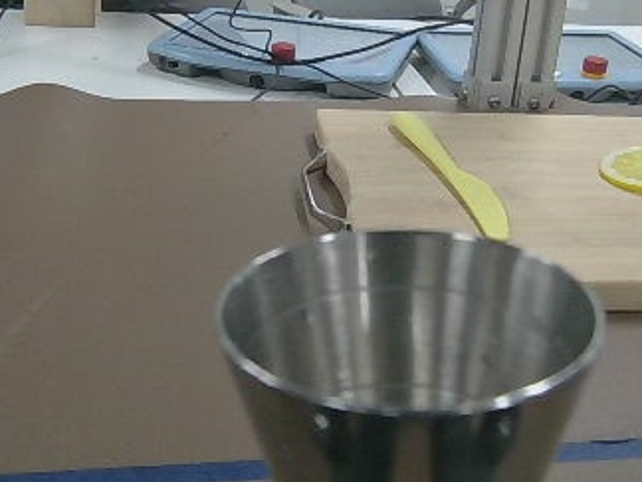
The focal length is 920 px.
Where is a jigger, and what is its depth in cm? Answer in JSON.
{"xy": [409, 363], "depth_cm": 14.5}
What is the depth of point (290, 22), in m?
1.223
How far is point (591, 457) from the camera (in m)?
0.349
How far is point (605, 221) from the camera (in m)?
0.504
